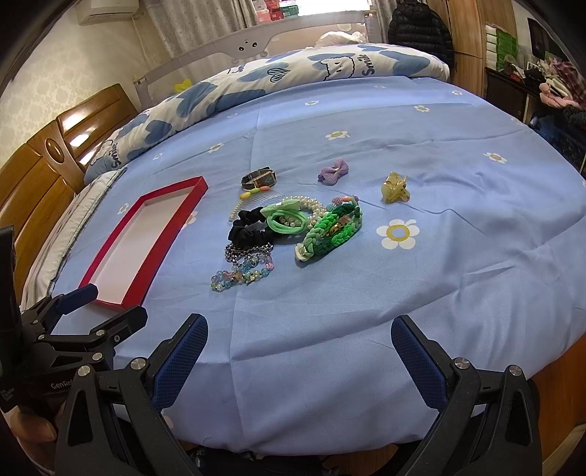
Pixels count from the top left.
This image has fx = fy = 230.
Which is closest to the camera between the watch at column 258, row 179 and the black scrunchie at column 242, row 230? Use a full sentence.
For the watch at column 258, row 179 versus the black scrunchie at column 242, row 230, closer to the camera is the black scrunchie.
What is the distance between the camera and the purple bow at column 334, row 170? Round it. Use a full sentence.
Along the camera's viewing axis, the purple bow at column 334, row 170 is 31 cm out.
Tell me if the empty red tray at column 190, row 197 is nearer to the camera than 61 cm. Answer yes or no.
yes
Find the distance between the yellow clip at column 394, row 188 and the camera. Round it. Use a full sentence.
The yellow clip at column 394, row 188 is at a depth of 25 cm.
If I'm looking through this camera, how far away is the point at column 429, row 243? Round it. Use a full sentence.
Measured from the camera, the point at column 429, row 243 is 20 cm away.
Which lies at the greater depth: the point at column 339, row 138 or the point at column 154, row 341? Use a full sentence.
Of the point at column 339, row 138 and the point at column 154, row 341, the one farther from the camera is the point at column 339, row 138.
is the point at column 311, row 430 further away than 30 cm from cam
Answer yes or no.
no
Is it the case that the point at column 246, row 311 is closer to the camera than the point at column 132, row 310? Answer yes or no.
no
